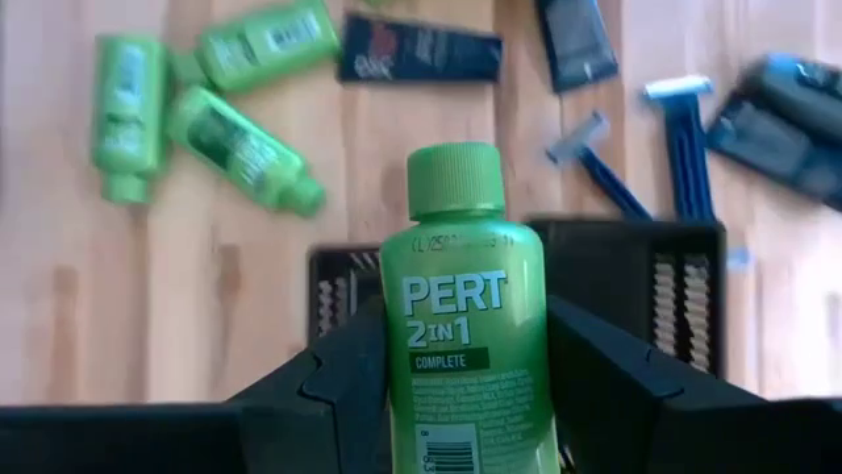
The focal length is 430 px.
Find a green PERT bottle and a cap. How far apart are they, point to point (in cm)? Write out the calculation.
Green PERT bottle: pixel (462, 316), depth: about 8.6 cm
Cap: pixel (455, 178), depth: about 9.4 cm
Difference across the image: about 2.9 cm
Depth difference = 9.4 - 8.6 = 0.8 cm
Total distance = sqrt(difference across the image^2 + depth difference^2) = sqrt(2.9^2 + 0.8^2) = 3.0 cm
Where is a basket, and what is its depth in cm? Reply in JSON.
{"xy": [684, 285], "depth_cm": 24.2}
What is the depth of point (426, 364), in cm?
8.6
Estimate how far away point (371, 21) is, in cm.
26.9
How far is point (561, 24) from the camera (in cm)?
26.6
